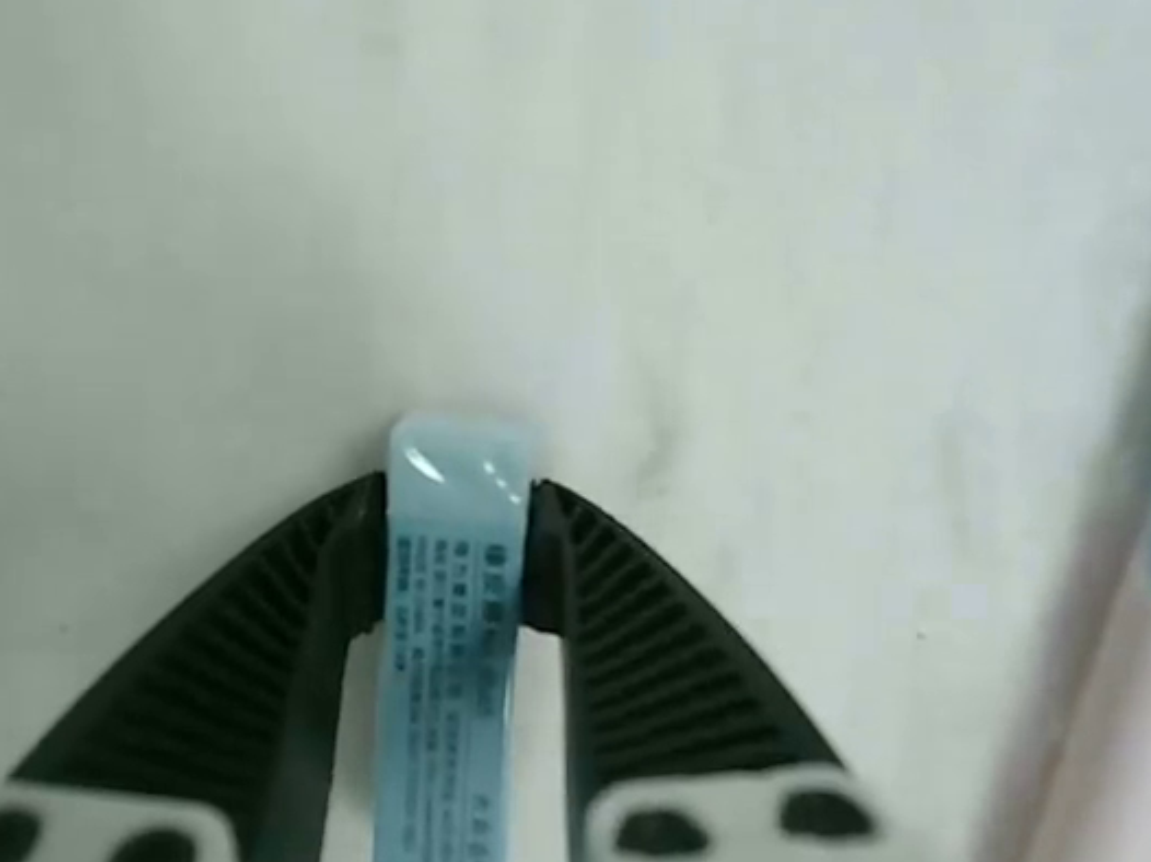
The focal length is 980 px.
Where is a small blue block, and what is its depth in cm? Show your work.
Pixel: (458, 615)
Edge pixels: (384, 655), (515, 660)
Apparent size = sqrt((515 - 384)^2 + (660 - 655)^2) = 131 px
Actual size ≈ 1.8 cm
Distance from the camera = focal length * actual size / apparent size = 980 * 1.8 / 131 = 13.5 cm
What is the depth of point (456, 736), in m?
0.136
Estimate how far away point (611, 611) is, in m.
0.108
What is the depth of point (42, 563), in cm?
15.2
